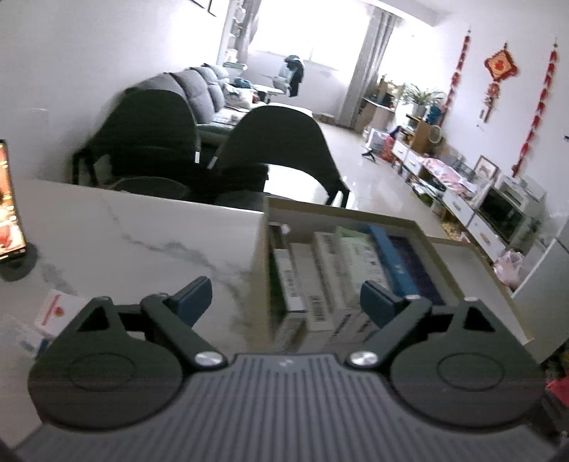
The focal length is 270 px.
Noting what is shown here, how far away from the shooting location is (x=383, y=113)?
3.796 m

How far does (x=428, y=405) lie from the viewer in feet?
0.135

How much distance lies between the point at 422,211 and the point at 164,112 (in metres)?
2.485

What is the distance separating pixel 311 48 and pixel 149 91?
379.3 cm

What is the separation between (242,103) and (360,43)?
2684mm

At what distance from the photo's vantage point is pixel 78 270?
0.280 metres

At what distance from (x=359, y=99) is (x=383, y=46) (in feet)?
3.663

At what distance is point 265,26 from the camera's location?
11.207ft

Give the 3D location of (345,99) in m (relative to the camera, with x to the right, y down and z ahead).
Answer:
(1.037, -2.124, 4.178)

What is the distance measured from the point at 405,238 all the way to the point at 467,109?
2917 mm

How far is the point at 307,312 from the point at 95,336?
20.1 centimetres

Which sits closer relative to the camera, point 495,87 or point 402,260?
point 402,260

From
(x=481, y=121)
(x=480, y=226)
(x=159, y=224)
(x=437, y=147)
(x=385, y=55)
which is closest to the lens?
(x=159, y=224)

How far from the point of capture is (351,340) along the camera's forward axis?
1.004 feet

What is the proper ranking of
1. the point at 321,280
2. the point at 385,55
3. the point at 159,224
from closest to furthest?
the point at 321,280 → the point at 159,224 → the point at 385,55

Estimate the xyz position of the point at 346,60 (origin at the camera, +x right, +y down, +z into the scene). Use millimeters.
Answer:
(1032, -2735, 3818)

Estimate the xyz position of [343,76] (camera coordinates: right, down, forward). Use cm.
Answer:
(97.6, -248.8, 398.8)

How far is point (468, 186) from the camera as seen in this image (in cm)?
208.6

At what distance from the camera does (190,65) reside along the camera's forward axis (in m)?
1.981

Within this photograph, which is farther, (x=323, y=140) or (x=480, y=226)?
(x=480, y=226)

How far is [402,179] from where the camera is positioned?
3.080 m

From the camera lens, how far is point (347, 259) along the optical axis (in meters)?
0.283

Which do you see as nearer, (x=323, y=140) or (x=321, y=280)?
(x=321, y=280)
